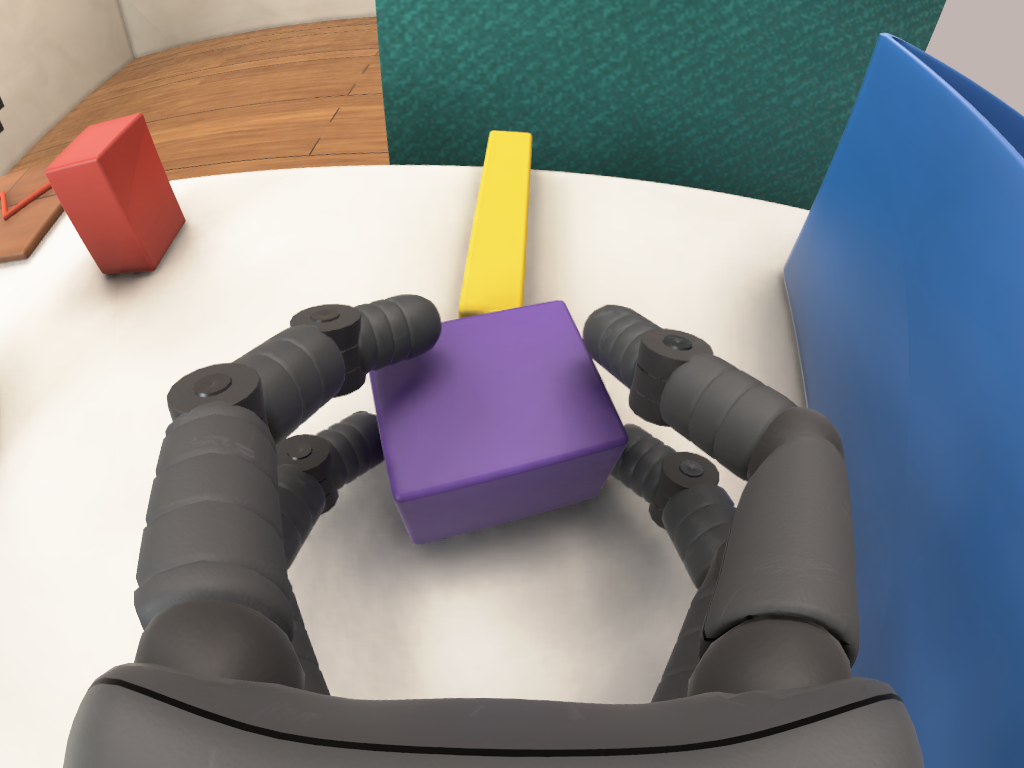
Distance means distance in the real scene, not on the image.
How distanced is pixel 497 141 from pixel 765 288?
0.489 feet

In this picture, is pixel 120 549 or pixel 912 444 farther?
pixel 120 549

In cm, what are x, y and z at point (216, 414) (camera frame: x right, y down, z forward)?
(-4.5, 0.5, 6.8)

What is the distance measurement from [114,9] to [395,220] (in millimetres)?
4232

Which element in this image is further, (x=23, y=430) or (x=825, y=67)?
(x=825, y=67)

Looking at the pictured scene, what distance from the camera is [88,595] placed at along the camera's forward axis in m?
0.120

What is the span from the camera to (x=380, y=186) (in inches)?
9.52

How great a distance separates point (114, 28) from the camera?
2170 millimetres

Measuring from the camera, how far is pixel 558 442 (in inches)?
4.80

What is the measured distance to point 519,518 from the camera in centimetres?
14.9

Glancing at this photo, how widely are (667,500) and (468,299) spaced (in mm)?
93

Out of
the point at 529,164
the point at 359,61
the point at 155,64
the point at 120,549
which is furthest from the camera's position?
the point at 155,64

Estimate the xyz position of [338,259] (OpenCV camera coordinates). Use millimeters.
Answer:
(-77, -55, 210)

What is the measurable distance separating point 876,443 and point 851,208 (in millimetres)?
90

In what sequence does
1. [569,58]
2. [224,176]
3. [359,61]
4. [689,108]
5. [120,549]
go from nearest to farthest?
[120,549], [224,176], [569,58], [689,108], [359,61]

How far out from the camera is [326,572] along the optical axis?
13.7 cm

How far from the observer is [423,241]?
21.8 centimetres

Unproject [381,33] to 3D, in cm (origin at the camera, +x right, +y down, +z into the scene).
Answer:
(-8.7, -23.4, 27.4)

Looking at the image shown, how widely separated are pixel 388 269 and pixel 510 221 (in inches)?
2.20

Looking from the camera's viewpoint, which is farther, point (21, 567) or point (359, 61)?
point (359, 61)

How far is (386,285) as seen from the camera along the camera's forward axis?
0.663ft

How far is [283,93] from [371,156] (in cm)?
85.4

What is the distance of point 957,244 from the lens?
0.092 m
